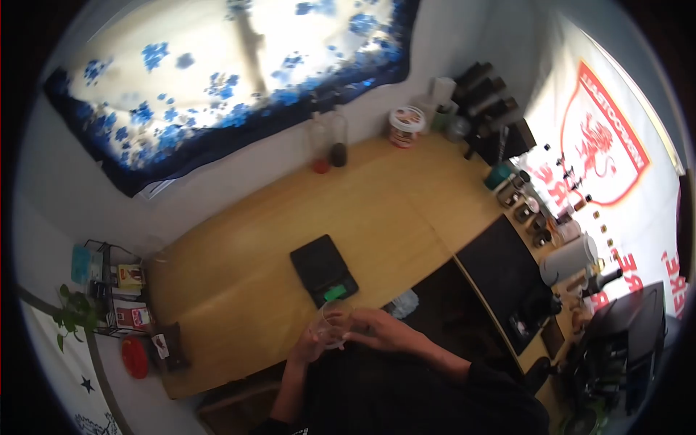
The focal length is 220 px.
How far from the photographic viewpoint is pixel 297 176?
0.768 meters

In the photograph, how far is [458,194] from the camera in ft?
2.486

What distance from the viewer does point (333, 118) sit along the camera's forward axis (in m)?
0.607

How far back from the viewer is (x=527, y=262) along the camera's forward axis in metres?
0.638

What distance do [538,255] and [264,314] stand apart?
97.5cm

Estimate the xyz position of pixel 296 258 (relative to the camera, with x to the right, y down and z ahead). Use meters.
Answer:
(-0.166, 0.095, 0.627)

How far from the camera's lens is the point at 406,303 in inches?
30.91

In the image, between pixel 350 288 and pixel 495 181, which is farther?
pixel 495 181

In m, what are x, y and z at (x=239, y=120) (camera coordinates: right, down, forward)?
(-0.299, -0.277, 0.479)

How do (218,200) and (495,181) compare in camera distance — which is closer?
(218,200)

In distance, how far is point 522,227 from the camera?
0.670 metres

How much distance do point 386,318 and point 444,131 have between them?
0.803m

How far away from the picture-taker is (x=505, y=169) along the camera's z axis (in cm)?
73.7

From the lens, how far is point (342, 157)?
770 millimetres

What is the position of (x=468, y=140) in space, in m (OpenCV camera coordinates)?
(0.495, -0.370, 0.817)

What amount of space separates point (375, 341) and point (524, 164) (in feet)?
2.989

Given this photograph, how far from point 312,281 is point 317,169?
0.395 meters

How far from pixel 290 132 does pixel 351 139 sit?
228 millimetres

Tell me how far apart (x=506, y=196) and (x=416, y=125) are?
442 mm

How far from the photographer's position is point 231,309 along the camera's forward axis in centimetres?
57.3
